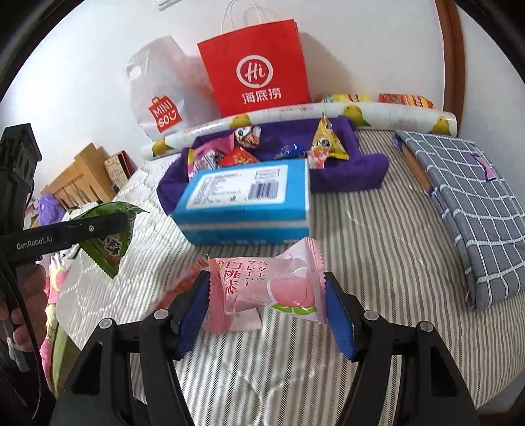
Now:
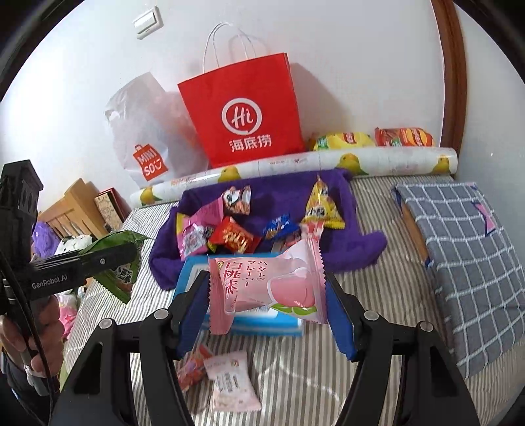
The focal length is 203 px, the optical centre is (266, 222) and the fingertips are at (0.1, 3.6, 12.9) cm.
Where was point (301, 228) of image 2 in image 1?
[307, 152]
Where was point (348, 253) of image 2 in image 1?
[352, 167]
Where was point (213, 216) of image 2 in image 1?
[224, 147]
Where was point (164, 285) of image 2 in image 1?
[169, 210]
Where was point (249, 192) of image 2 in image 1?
[259, 129]
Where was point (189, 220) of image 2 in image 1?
[201, 147]
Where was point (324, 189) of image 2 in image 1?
[329, 125]
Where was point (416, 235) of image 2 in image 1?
[417, 168]
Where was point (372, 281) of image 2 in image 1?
[378, 200]
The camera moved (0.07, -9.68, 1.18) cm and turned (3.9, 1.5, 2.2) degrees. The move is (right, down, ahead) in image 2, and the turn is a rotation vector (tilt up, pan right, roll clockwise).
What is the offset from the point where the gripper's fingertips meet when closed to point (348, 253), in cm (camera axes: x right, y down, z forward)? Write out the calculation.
Match in image 1: (352, 167)
Lens distortion: too large to triangulate
Depth by eye ≈ 23.5 cm
Right of the camera ≈ 10.2 cm
Down from the camera ≈ 3.8 cm
From the fingertips = (right, down, depth) − fingertips = (10.2, 3.8, 23.5) − (0.1, 3.6, 12.9) = (10.1, 0.2, 10.6) cm
Between the fingers? no
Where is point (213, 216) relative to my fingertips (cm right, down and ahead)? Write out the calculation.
Match in image 1: (224, 147)
Lens distortion: too large to triangulate
Depth by eye ≈ 33.0 cm
Right of the camera ≈ -8.8 cm
Down from the camera ≈ -1.0 cm
From the fingertips = (right, down, depth) − fingertips = (-8.8, -1.0, 33.0) − (0.1, 3.6, 12.9) = (-8.9, -4.6, 20.1) cm
Between the fingers? no
